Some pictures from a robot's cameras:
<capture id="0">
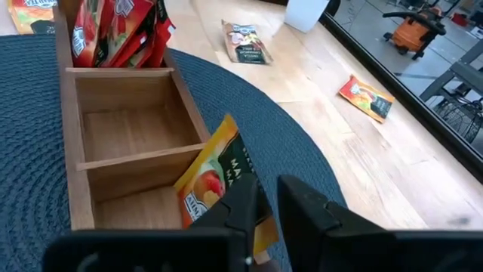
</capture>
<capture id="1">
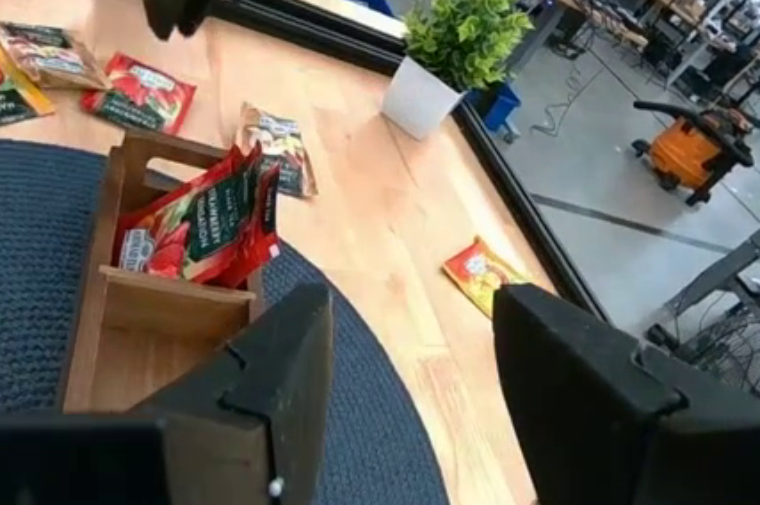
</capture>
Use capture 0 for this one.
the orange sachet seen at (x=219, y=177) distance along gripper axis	1.9 cm
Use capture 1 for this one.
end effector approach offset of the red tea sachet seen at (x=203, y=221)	15.7 cm
